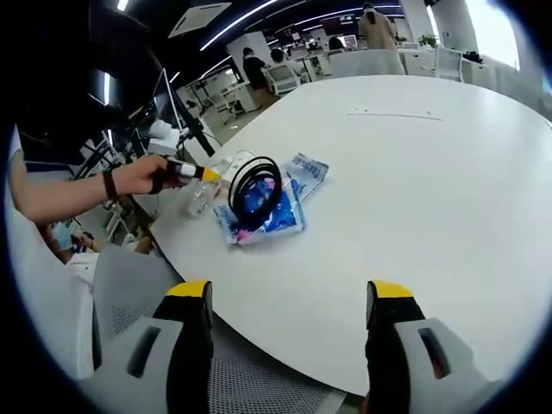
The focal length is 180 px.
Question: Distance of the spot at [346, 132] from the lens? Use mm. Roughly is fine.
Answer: 399 mm.

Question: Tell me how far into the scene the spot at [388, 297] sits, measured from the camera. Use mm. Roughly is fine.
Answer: 78 mm.

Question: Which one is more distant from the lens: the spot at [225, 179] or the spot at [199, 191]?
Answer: The spot at [199, 191].

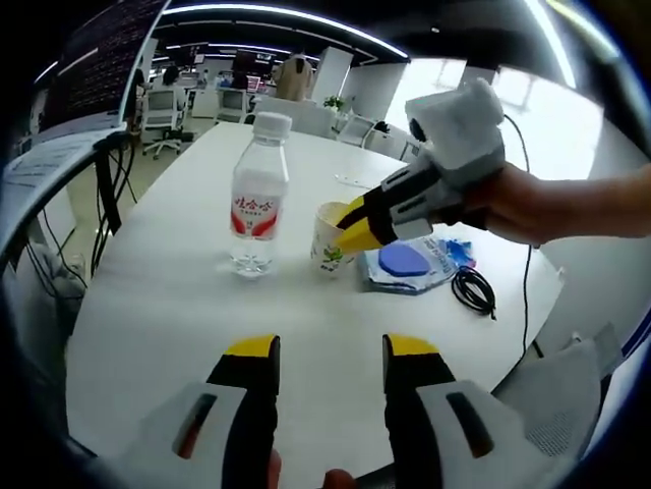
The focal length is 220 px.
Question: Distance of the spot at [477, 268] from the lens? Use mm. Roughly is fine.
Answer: 449 mm.

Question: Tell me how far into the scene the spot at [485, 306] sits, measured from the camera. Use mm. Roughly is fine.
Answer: 310 mm.

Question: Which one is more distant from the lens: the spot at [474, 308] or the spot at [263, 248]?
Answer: The spot at [474, 308].

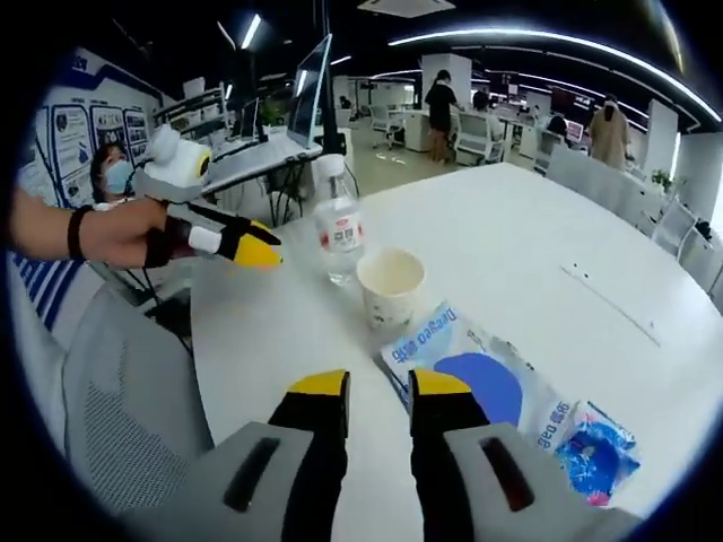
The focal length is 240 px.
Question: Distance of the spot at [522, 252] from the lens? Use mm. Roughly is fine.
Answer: 374 mm.

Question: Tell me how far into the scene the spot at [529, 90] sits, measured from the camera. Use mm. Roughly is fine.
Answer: 3029 mm.

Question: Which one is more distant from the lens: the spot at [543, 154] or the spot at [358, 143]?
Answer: The spot at [358, 143].

